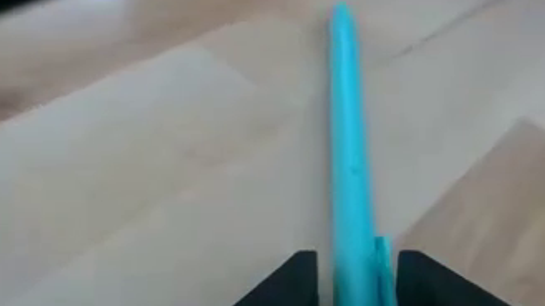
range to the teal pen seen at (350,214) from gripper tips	1.3 centimetres.
